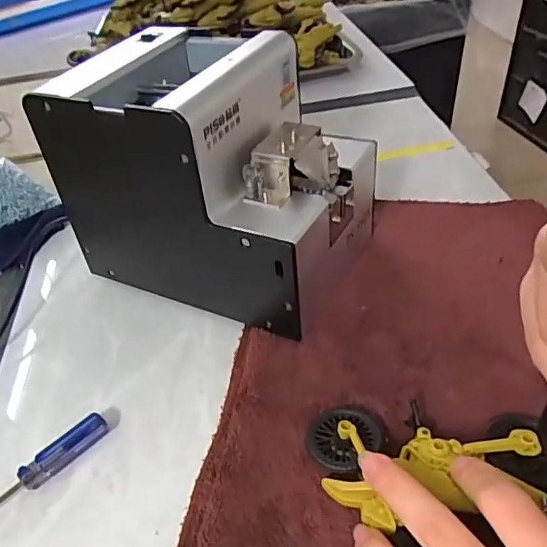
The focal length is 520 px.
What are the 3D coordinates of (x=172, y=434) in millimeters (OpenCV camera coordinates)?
(-59, 94, 296)

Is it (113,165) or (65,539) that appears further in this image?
(113,165)

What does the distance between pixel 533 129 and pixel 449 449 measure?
82.43 inches

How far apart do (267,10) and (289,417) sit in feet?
1.754

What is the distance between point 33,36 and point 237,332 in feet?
3.019

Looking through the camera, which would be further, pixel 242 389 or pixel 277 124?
pixel 277 124

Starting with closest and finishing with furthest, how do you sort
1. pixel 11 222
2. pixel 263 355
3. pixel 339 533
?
pixel 339 533, pixel 263 355, pixel 11 222

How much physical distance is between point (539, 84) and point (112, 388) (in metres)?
2.068

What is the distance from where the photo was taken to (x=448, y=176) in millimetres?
478

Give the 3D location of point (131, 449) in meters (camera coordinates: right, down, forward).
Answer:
(-0.082, 0.101, 0.288)

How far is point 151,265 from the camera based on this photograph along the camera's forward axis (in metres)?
0.367

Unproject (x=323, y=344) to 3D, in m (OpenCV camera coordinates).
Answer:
(0.031, 0.044, 0.324)

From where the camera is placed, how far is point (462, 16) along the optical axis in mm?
1325

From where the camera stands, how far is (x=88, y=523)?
0.253 meters

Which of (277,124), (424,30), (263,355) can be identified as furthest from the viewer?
(424,30)

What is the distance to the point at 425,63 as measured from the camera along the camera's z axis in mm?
1342

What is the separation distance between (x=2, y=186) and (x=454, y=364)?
14.85 inches

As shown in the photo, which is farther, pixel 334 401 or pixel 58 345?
pixel 58 345

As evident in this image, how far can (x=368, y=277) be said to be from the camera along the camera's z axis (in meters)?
0.365

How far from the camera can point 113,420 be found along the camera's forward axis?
0.303 metres

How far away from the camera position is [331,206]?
32.1cm

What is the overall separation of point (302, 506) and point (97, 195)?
23.9 centimetres

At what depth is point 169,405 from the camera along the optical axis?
313 mm
